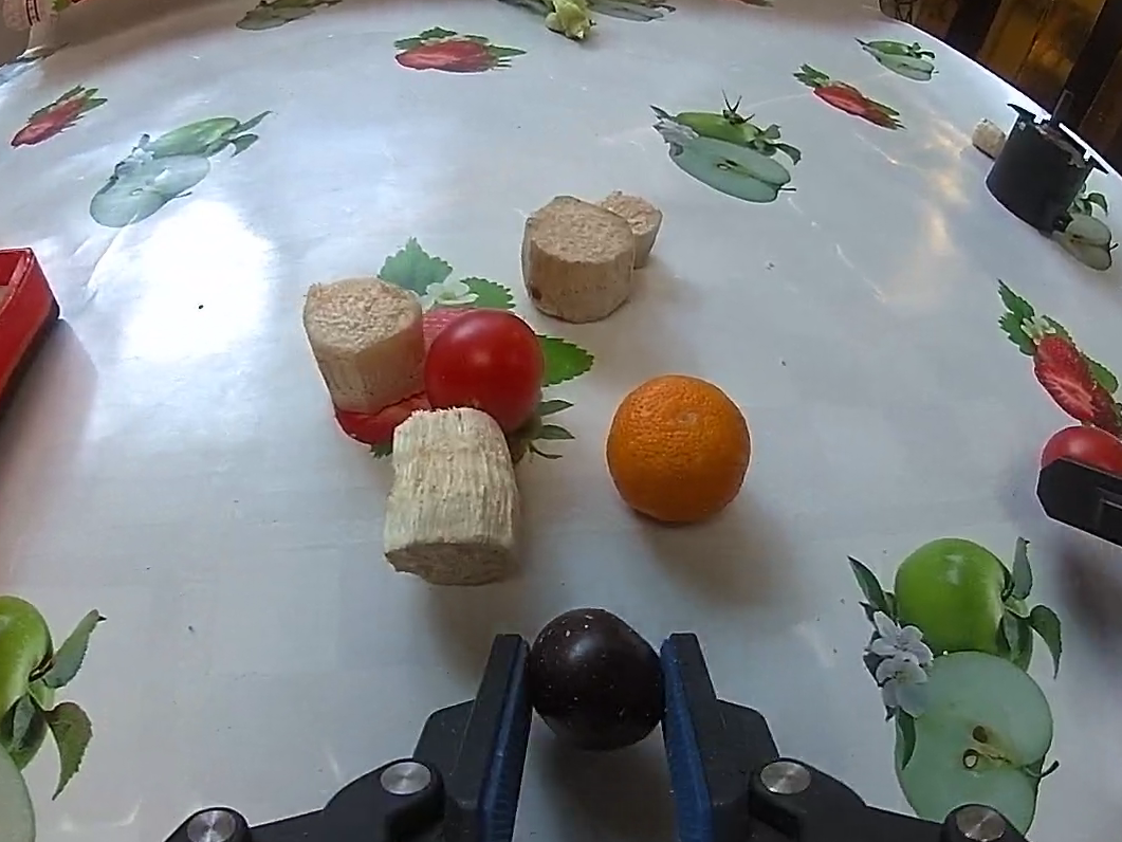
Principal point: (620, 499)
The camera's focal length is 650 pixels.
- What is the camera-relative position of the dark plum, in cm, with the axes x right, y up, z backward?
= 0.0, -3.3, -11.0
